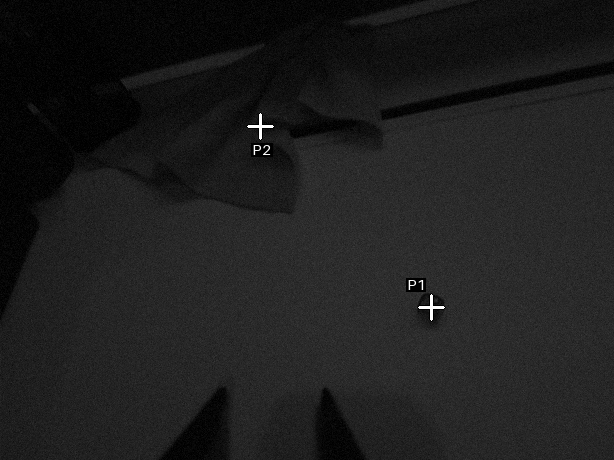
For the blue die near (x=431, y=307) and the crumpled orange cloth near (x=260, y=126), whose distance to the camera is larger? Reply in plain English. In terms of distance to the camera, between the blue die near (x=431, y=307) and the crumpled orange cloth near (x=260, y=126) the larger belongs to the crumpled orange cloth.
